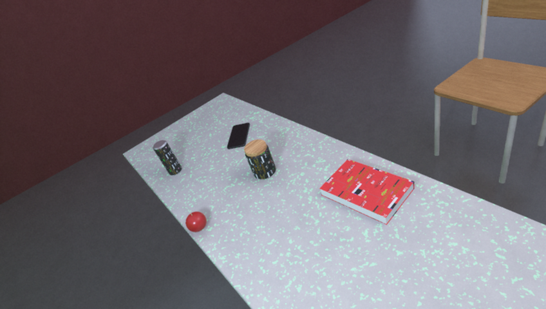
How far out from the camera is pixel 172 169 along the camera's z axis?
122.8cm

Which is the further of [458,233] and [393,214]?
[393,214]

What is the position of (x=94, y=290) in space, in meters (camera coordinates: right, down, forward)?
(-1.062, 0.809, 1.977)

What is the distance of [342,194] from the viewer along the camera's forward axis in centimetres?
90.4

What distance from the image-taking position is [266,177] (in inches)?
42.35

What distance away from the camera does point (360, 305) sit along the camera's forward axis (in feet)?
2.26

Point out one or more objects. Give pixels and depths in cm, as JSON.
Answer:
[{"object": "can", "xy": [167, 157], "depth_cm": 119.7}, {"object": "jar", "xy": [259, 159], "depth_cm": 102.9}, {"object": "phone", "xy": [238, 136], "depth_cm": 132.1}, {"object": "book", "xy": [367, 190], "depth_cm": 88.9}]

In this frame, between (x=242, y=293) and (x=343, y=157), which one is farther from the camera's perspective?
(x=343, y=157)

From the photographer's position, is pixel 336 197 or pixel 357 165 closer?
pixel 336 197

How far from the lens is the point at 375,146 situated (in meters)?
2.27

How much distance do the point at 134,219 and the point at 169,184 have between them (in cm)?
137.3

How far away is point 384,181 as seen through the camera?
896mm

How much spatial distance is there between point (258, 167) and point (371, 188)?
13.84 inches

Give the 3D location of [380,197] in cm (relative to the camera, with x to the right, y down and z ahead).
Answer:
(27.8, 11.1, 85.9)

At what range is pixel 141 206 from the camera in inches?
97.54

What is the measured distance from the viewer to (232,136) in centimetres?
133.1

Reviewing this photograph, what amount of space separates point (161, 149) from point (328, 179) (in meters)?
0.60

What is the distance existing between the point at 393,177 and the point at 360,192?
0.10 m
